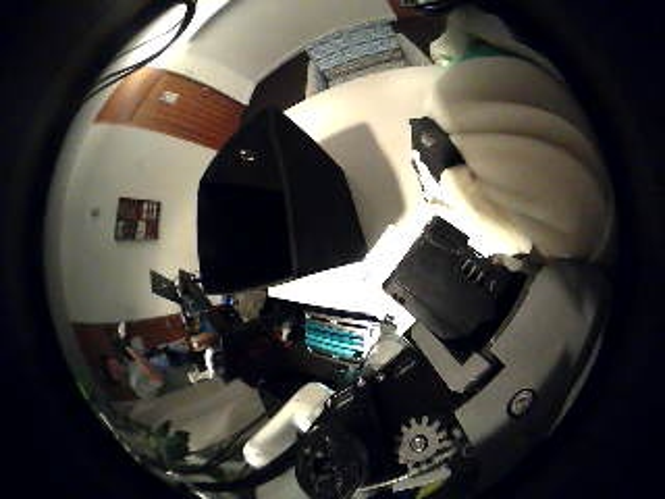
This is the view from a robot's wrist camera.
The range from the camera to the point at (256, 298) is 1259 mm.
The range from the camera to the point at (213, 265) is 290 mm.
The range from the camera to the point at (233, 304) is 1425 mm.
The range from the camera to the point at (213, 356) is 575 mm.
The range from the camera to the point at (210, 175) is 306 mm.
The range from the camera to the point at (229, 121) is 2122 mm.
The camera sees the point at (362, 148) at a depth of 398 mm.
